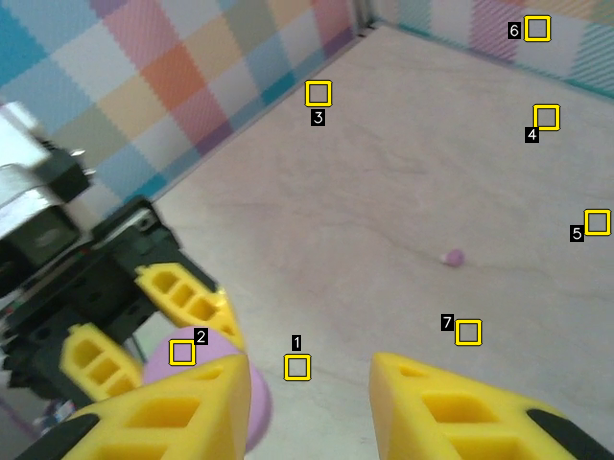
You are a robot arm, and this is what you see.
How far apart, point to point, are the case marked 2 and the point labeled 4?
I'd say 583 millimetres.

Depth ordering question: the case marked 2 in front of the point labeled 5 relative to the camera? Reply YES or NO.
YES

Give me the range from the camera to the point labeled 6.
549 millimetres, roughly.

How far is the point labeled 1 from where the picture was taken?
I'd estimate 447 millimetres.

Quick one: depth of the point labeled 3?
Estimated at 706 millimetres.

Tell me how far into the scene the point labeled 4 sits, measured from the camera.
531 millimetres from the camera.

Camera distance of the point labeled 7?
413 millimetres or so.

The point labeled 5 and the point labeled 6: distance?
About 312 millimetres.

